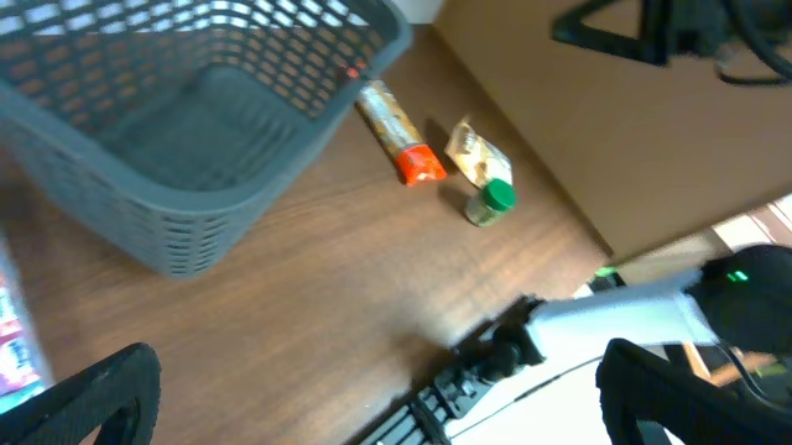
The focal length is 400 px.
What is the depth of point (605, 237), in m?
0.977
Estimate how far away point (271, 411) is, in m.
0.491
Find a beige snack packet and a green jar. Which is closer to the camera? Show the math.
Beige snack packet: at (479, 160), depth: about 86.2 cm
Green jar: at (493, 202), depth: about 75.1 cm
Compare the depths: 75.1 < 86.2
Closer: green jar
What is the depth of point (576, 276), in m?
0.879
